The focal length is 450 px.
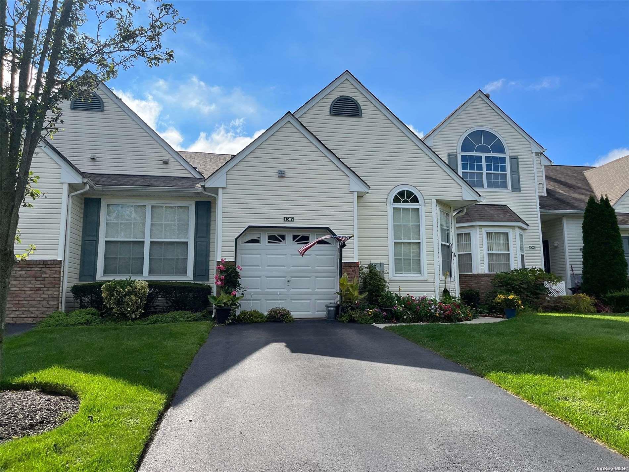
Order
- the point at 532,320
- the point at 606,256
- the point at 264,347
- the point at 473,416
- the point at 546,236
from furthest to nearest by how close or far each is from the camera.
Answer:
the point at 546,236 > the point at 606,256 > the point at 532,320 > the point at 264,347 > the point at 473,416

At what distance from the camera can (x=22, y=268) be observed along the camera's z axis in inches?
438

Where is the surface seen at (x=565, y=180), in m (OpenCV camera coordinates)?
(12.27, -2.72, 21.95)

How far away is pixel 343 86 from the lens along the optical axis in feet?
49.1

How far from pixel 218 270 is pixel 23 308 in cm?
480

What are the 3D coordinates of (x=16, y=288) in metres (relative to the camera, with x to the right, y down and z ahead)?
(-7.30, 1.29, 10.98)

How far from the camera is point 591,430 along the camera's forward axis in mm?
4324

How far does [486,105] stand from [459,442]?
16970 mm

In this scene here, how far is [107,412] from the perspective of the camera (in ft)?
14.7

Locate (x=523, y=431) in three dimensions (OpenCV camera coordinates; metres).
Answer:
(2.04, 1.91, 4.38)

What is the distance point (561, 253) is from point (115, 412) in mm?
18902

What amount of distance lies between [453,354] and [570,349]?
1862 millimetres

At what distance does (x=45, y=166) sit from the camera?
457 inches

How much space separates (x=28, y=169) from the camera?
4727 millimetres

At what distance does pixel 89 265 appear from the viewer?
40.0ft

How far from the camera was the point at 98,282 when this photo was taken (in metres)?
11.5

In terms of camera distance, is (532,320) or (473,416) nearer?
(473,416)

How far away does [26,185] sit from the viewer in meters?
4.80

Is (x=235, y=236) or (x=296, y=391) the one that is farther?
(x=235, y=236)

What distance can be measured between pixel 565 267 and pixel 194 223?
48.9 ft

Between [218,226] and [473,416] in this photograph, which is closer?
[473,416]

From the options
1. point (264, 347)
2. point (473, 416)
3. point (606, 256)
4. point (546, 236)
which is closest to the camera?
point (473, 416)

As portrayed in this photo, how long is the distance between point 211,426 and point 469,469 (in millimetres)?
2449
